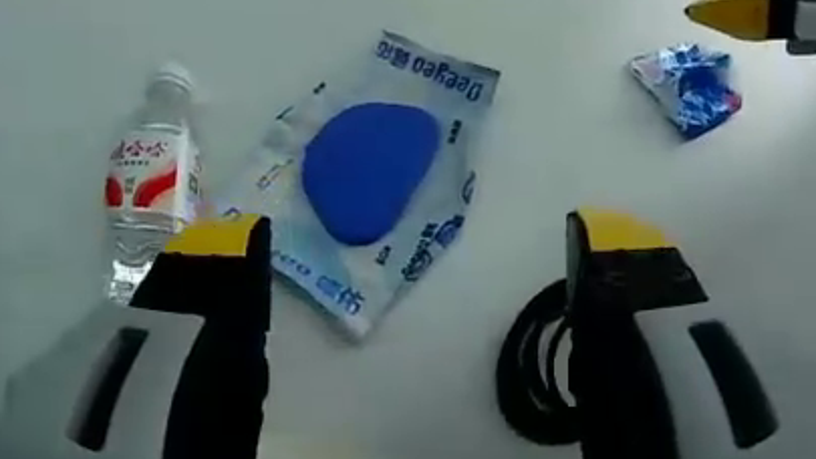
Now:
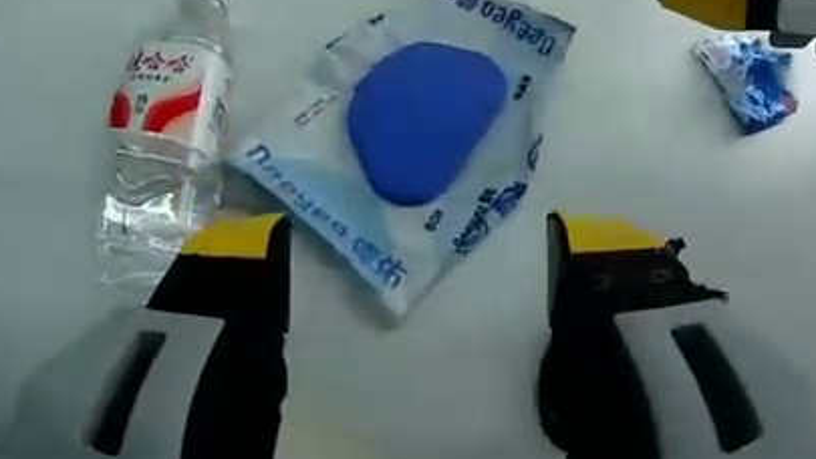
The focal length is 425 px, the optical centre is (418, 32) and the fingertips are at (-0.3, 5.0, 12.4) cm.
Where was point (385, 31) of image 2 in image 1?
[328, 97]
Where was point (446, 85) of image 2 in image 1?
[385, 138]
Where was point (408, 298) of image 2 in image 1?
[368, 322]
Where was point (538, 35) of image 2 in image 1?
[465, 83]
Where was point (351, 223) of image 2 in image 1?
[314, 264]
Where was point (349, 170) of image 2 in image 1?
[308, 220]
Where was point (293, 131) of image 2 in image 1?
[257, 193]
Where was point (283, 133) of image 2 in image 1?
[248, 196]
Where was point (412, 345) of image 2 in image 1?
[375, 360]
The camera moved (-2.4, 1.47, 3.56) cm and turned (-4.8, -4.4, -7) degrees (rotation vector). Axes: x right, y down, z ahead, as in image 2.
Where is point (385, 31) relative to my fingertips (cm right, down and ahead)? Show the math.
Same point in image 1: (328, 97)
Lens distortion: too large to triangulate
Depth ≈ 25.9 cm
Right of the camera = (x - centre x) * depth / focal length = (385 - 418) * 25.9 / 425 = -2.0 cm
Down from the camera = (y - centre y) * depth / focal length = (31 - 32) * 25.9 / 425 = -0.1 cm
From the fingertips = (right, down, depth) - fingertips = (-2.0, -0.1, 25.9) - (-0.3, 5.0, 12.4) = (-1.7, -5.1, 13.5) cm
Between the fingers? no
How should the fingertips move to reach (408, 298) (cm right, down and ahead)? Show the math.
Same point in image 1: (368, 322)
Lens distortion: too large to triangulate
Depth ≈ 15.7 cm
Right of the camera ≈ -0.5 cm
Down from the camera ≈ 11.5 cm
From the fingertips = (right, down, depth) - fingertips = (-0.5, 11.5, 15.7) - (-0.3, 5.0, 12.4) = (-0.2, 6.5, 3.3) cm
Between the fingers? no
